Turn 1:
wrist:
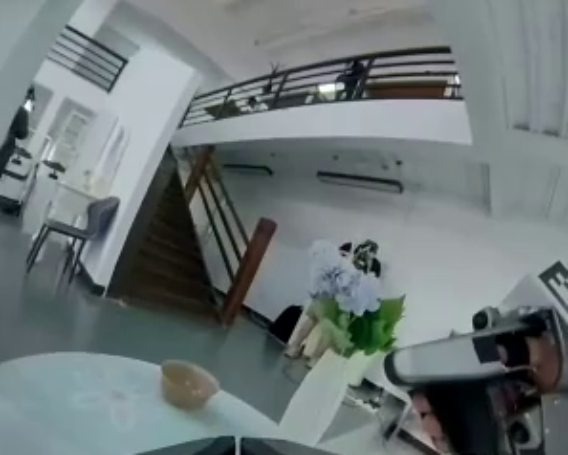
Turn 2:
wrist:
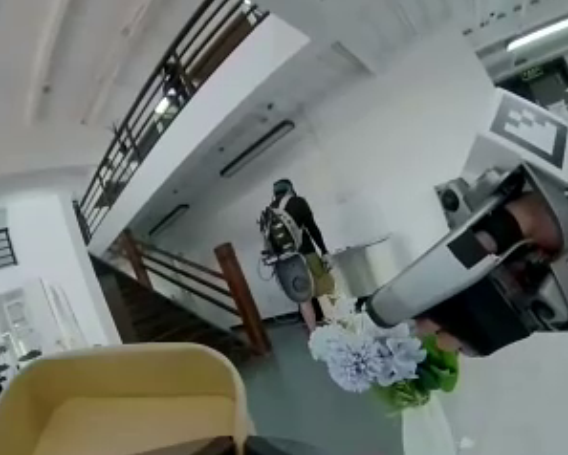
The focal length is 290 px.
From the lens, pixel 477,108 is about 2.6 m away.
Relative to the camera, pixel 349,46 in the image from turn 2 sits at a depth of 2.5 m.
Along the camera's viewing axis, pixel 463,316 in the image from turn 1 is 2.7 m out.
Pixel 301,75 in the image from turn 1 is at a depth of 4.2 m.
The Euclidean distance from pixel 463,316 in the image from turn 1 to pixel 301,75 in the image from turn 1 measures 3.8 m.
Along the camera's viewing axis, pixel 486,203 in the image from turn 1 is 3.1 m out.
